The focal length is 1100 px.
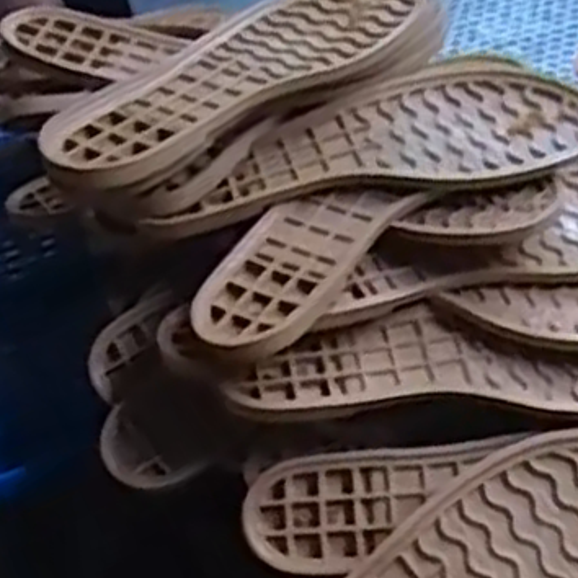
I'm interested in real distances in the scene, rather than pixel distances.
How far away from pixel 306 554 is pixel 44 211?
0.288m

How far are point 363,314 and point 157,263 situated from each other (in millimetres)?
134

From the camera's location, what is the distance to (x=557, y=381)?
0.529 metres

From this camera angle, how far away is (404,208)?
22.18 inches

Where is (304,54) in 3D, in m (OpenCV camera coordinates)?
(0.009, -0.127, 0.608)

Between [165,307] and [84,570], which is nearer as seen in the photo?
[165,307]

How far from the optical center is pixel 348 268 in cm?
54.2

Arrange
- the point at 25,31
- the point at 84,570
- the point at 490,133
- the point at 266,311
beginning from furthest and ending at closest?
the point at 84,570 > the point at 25,31 > the point at 490,133 > the point at 266,311

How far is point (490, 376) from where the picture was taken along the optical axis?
0.536 m

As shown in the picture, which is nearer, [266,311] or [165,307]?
[266,311]

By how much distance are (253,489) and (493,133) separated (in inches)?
8.78

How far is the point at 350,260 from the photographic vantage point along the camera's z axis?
1.785ft

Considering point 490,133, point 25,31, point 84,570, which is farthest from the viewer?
point 84,570

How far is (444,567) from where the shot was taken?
495 millimetres

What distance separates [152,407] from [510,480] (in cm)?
19.8

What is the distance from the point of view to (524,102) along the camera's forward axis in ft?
1.938

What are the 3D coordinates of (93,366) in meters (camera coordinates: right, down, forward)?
(-0.106, 0.043, 0.604)

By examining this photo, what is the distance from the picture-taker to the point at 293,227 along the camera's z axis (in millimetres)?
562

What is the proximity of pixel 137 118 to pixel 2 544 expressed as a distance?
1.894 feet

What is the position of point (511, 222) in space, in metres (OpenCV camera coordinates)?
(0.110, -0.032, 0.543)

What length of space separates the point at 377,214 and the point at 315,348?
75 millimetres

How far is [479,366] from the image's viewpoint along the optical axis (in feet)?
1.779
